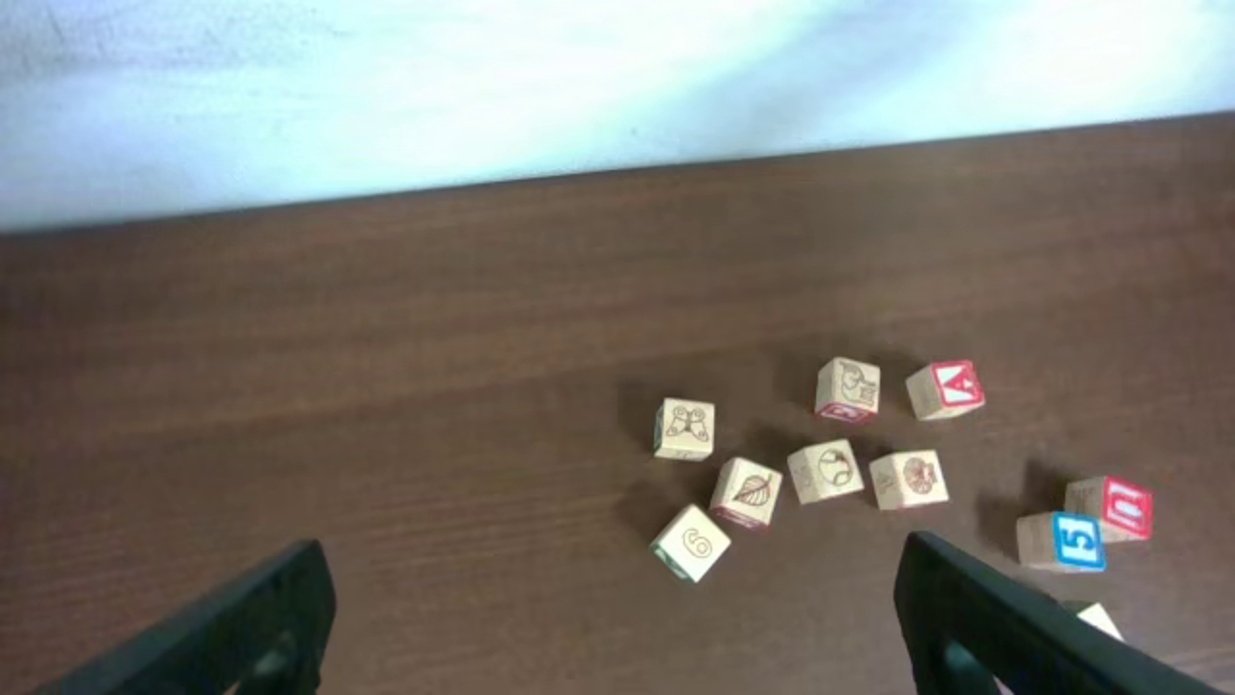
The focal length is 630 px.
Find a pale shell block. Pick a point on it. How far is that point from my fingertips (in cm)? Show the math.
Where the fingertips would meet: pixel (613, 571), depth ≈ 9.5 cm
Pale shell block: pixel (691, 541), depth ≈ 34.5 cm
Forward = object depth - fingertip depth = 34.5 - 9.5 = 25.0 cm
Right of the fingertips ≈ 4.1 cm
Down from the fingertips ≈ 7.2 cm
Total distance = √(forward² + right² + down²) = √(25.0² + 4.1² + 7.2²) = 26.3 cm
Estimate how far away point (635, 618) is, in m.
0.356
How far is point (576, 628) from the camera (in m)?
0.351
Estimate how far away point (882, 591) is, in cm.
37.7
